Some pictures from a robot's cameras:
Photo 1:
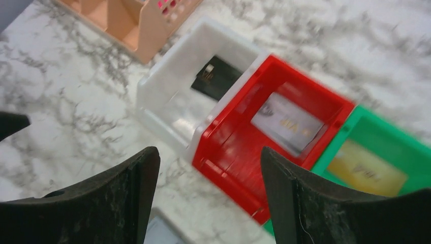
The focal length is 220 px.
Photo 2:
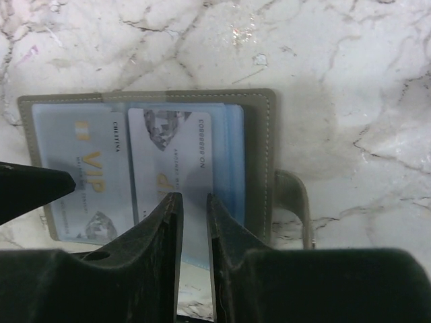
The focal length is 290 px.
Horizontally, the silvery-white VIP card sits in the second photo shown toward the left.
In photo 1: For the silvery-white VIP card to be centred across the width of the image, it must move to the left.
